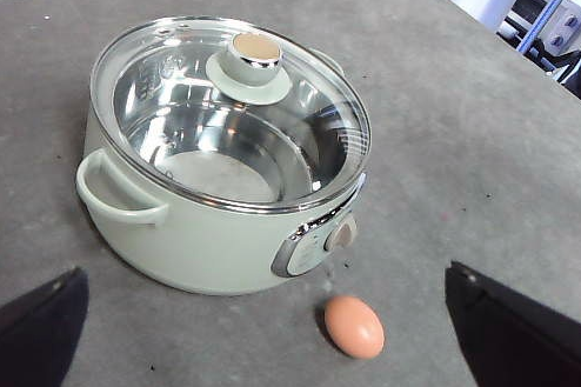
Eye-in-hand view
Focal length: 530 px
If you pan a magnifier upward starting at the photo's bottom edge, which of the lid or the knob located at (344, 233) does it pass over first? -> The knob.
To get farther from the knob, which way should the gripper slide sideways in the camera's view, left or right? -> Left.
For a viewer looking at a mirror reflection of this photo, which item sits on the right-hand side, the lid or the egg located at (354, 326)? -> The lid.
Put a dot at the midpoint of the egg located at (354, 326) and the lid: is the lid to the dot's right or left? -> Left.
On which side of the knob, right or left as the camera sees it, should a brace go so it doesn't tip when the gripper pushes it sideways? -> Right.
